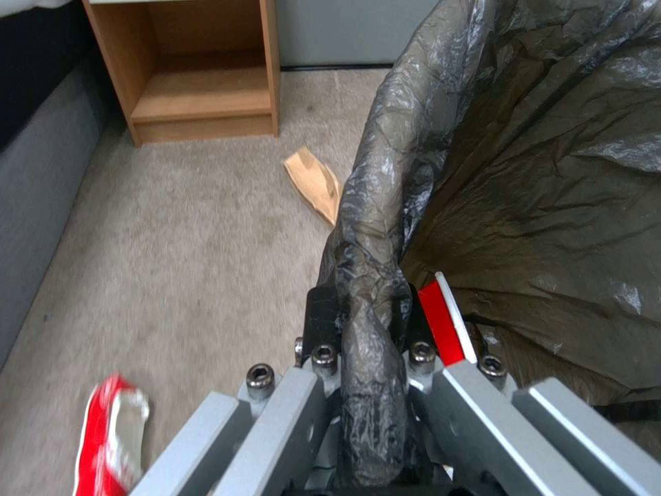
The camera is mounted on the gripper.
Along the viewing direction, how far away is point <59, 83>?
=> about 73.4 cm
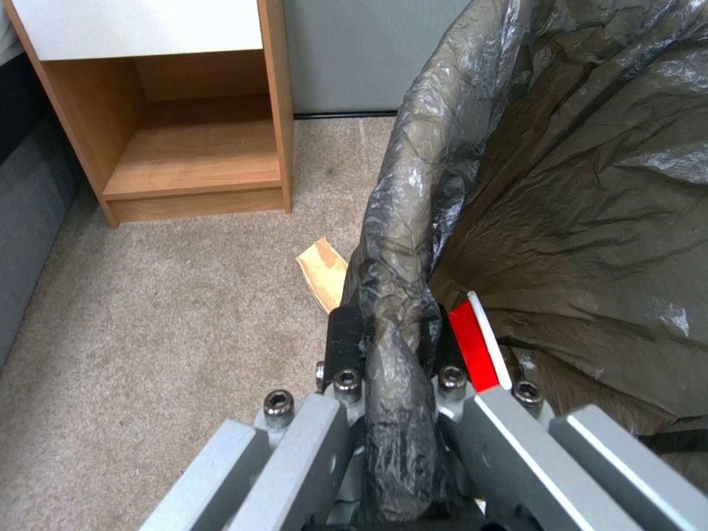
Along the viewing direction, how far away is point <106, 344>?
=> about 61.3 cm
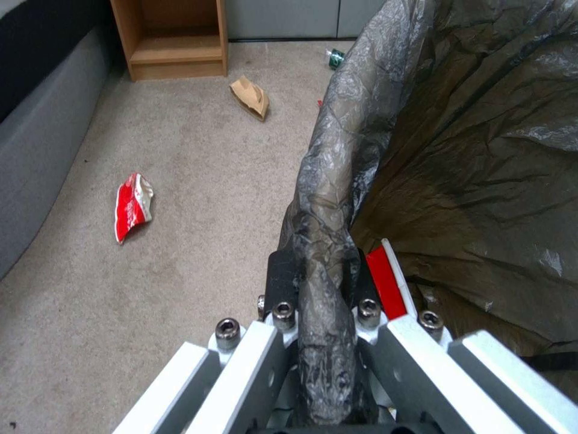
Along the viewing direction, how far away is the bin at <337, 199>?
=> about 11.9 cm
